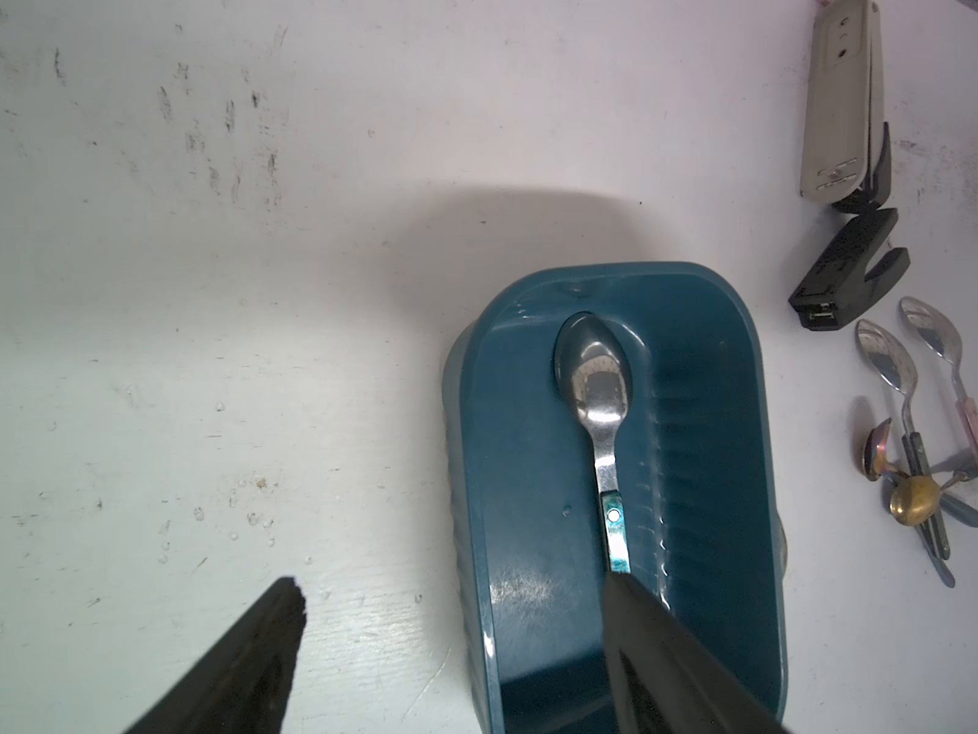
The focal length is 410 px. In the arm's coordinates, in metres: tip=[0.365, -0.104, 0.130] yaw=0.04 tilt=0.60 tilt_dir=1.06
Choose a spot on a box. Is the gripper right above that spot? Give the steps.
Box: pixel (525, 482)
Going straight down, the gripper lands at: (379, 477)
Offset right in the picture ≈ 0.083 m
Offset up in the picture ≈ -0.009 m
Picture right, in the arm's axes = (cos(yaw), sin(yaw)) = (cos(0.04), sin(0.04)) = (0.999, 0.040)
Picture up, in the arm's axes = (-sin(yaw), cos(yaw)) = (-0.040, 0.999)
Move = offset right × picture right + offset up × picture up = 0.083 × (0.999, 0.040) + (-0.009) × (-0.040, 0.999) = (0.083, -0.006) m
New position = tip + move = (0.365, -0.104) + (0.083, -0.006) = (0.448, -0.110) m
Distance to move = √(0.083² + (-0.006)²) = 0.083 m
Lined up (within 0.02 m)? 0.083 ≥ 0.02, so no
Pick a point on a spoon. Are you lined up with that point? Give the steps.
Spoon: pixel (595, 381)
Going straight down, the gripper lands at: (379, 477)
Offset right in the picture ≈ 0.118 m
Offset up in the picture ≈ 0.044 m
Picture right, in the arm's axes = (cos(yaw), sin(yaw)) = (cos(0.04), sin(0.04)) = (0.999, 0.040)
Picture up, in the arm's axes = (-sin(yaw), cos(yaw)) = (-0.040, 0.999)
Move = offset right × picture right + offset up × picture up = 0.118 × (0.999, 0.040) + 0.044 × (-0.040, 0.999) = (0.116, 0.049) m
New position = tip + move = (0.365, -0.104) + (0.116, 0.049) = (0.481, -0.055) m
Distance to move = √(0.116² + 0.049²) = 0.126 m
Lined up (within 0.02 m)? 0.126 ≥ 0.02, so no
